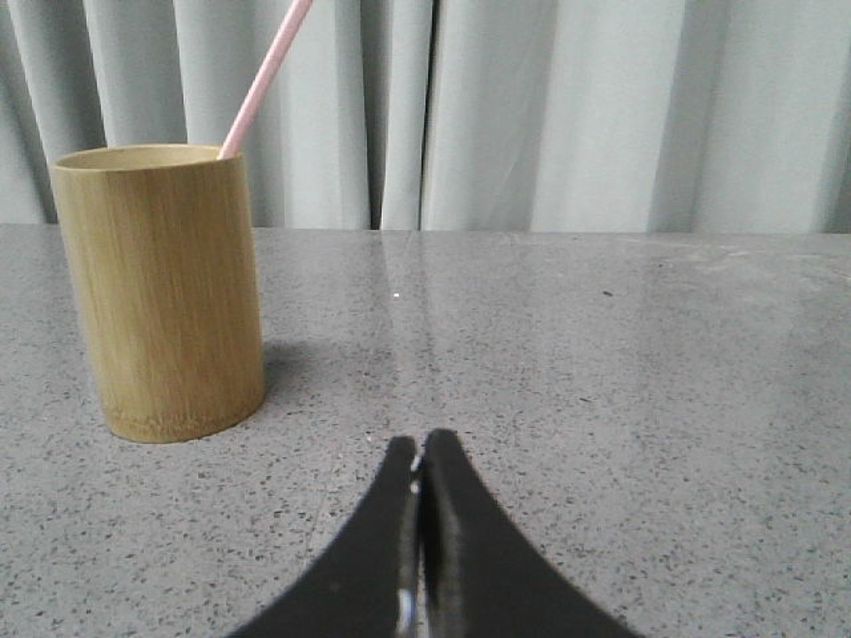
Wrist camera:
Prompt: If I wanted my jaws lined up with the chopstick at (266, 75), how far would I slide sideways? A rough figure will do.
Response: 3 inches left

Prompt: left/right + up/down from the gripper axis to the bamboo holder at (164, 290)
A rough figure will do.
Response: 5 inches left and 1 inch down

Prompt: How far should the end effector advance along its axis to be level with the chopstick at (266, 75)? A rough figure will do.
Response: 9 inches

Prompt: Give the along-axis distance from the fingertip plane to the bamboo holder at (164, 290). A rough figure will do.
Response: 7 inches

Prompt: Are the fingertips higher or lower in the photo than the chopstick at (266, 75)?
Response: lower

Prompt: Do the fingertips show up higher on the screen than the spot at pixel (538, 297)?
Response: no

